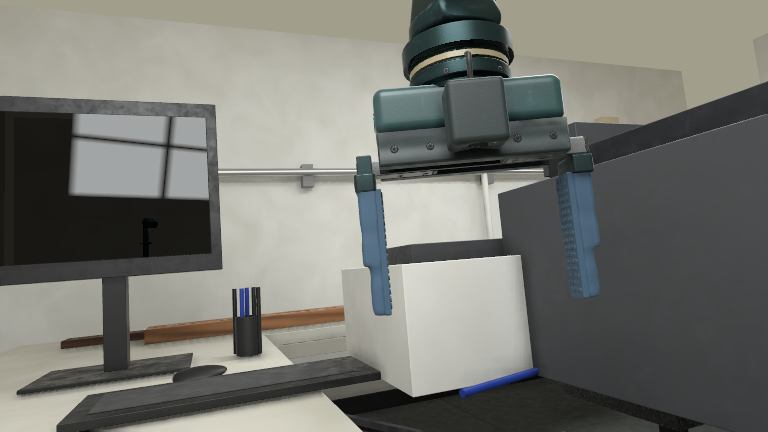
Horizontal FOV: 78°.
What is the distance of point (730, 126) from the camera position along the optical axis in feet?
1.931

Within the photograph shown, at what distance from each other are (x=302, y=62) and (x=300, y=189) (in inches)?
37.96

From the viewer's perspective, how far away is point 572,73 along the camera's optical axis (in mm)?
4448

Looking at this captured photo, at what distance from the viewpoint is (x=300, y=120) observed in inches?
136.74

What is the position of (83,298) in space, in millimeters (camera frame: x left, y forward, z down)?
(1818, 2862, 499)

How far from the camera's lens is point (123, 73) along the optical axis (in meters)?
3.098

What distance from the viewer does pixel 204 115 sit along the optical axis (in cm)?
151.1

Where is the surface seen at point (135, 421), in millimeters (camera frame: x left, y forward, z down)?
(452, 860, 374)

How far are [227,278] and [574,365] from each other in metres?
2.695

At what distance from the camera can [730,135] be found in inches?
23.18

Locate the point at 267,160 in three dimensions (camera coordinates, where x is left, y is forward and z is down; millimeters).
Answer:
(825, 3353, -393)

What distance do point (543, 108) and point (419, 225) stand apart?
343.5cm

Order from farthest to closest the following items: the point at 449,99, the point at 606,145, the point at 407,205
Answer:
the point at 407,205, the point at 606,145, the point at 449,99

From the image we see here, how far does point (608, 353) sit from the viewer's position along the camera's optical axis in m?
0.783

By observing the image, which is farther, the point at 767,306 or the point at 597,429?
the point at 597,429

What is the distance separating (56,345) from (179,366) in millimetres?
1349

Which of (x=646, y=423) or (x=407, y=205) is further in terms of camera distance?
(x=407, y=205)

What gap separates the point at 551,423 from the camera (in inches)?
111.90

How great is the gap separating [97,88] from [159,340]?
1.924 meters

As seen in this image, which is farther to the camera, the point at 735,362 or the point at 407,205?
the point at 407,205

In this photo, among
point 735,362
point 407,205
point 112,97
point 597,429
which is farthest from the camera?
point 407,205

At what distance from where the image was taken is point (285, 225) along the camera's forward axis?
3.339 meters

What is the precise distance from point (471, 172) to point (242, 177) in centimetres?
315.3
